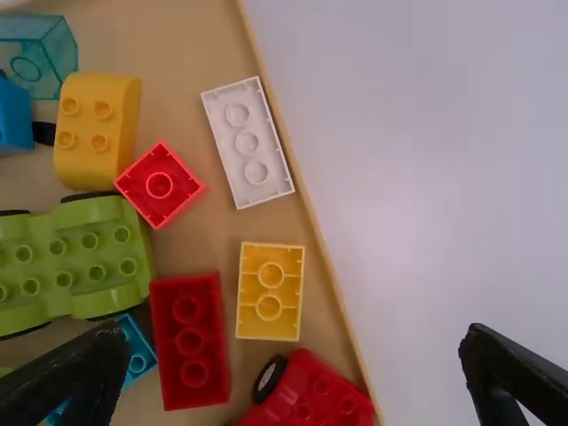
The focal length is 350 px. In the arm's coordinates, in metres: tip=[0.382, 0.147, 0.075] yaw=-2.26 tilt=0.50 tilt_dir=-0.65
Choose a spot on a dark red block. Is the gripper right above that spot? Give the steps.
Dark red block: at (191, 339)
Spot straight below the gripper: (296, 291)
Offset right in the image ≈ -0.053 m
Offset up in the image ≈ -0.024 m
Image right, in the arm's axes = (cos(yaw), sin(yaw)) = (cos(-2.26), sin(-2.26)) = (-0.636, -0.772)
Image up, in the arm's axes = (-sin(yaw), cos(yaw)) = (0.772, -0.636)
Move = offset right × image right + offset up × image up = -0.053 × (-0.636, -0.772) + (-0.024) × (0.772, -0.636) = (0.015, 0.056) m
New position = tip + move = (0.382, 0.147) + (0.015, 0.056) = (0.397, 0.203) m
Length of the move = √(0.015² + 0.056²) = 0.058 m
Lined up (within 0.02 m)? 0.058 ≥ 0.02, so no
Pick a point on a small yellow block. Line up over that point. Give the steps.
Small yellow block: at (271, 291)
Spot straight below the gripper: (296, 291)
Offset right in the image ≈ -0.012 m
Offset up in the image ≈ 0.000 m
Image right, in the arm's axes = (cos(yaw), sin(yaw)) = (cos(-2.26), sin(-2.26)) = (-0.636, -0.772)
Image up, in the arm's axes = (-sin(yaw), cos(yaw)) = (0.772, -0.636)
Move = offset right × image right + offset up × image up = -0.012 × (-0.636, -0.772) + 0.000 × (0.772, -0.636) = (0.008, 0.009) m
New position = tip + move = (0.382, 0.147) + (0.008, 0.009) = (0.390, 0.156) m
Length of the move = √(0.008² + 0.009²) = 0.012 m
Lined up before moving (within 0.02 m)? 0.012 < 0.02, so yes
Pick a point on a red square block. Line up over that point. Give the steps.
Red square block: at (161, 185)
Spot straight below the gripper: (296, 291)
Offset right in the image ≈ -0.066 m
Offset up in the image ≈ 0.053 m
Image right, in the arm's axes = (cos(yaw), sin(yaw)) = (cos(-2.26), sin(-2.26)) = (-0.636, -0.772)
Image up, in the arm's axes = (-sin(yaw), cos(yaw)) = (0.772, -0.636)
Move = offset right × image right + offset up × image up = -0.066 × (-0.636, -0.772) + 0.053 × (0.772, -0.636) = (0.083, 0.017) m
New position = tip + move = (0.382, 0.147) + (0.083, 0.017) = (0.465, 0.164) m
Length of the move = √(0.083² + 0.017²) = 0.085 m
Lined up before moving (within 0.02 m)? 0.085 ≥ 0.02, so no
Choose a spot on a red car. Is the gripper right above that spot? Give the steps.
Red car: at (312, 396)
Spot straight below the gripper: (296, 291)
Offset right in the image ≈ 0.008 m
Offset up in the image ≈ -0.052 m
Image right, in the arm's axes = (cos(yaw), sin(yaw)) = (cos(-2.26), sin(-2.26)) = (-0.636, -0.772)
Image up, in the arm's axes = (-sin(yaw), cos(yaw)) = (0.772, -0.636)
Move = offset right × image right + offset up × image up = 0.008 × (-0.636, -0.772) + (-0.052) × (0.772, -0.636) = (-0.045, 0.027) m
New position = tip + move = (0.382, 0.147) + (-0.045, 0.027) = (0.337, 0.174) m
Length of the move = √((-0.045)² + 0.027²) = 0.052 m
Lined up (within 0.02 m)? 0.052 ≥ 0.02, so no
